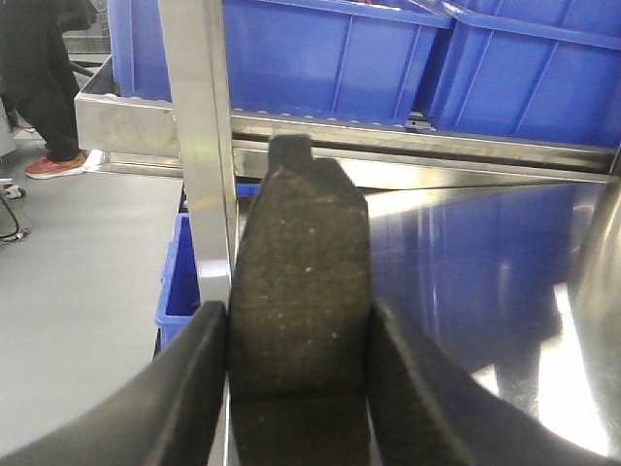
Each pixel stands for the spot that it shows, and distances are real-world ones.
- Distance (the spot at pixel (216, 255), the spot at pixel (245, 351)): 57.3 cm.
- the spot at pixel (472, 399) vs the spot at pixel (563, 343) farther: The spot at pixel (563, 343).
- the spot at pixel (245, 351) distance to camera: 11.0 cm.
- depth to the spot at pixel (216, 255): 67.3 cm.
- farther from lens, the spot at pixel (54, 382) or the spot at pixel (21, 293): The spot at pixel (21, 293).
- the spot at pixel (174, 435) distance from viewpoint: 6.5 cm.
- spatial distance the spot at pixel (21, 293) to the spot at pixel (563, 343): 163.5 cm.
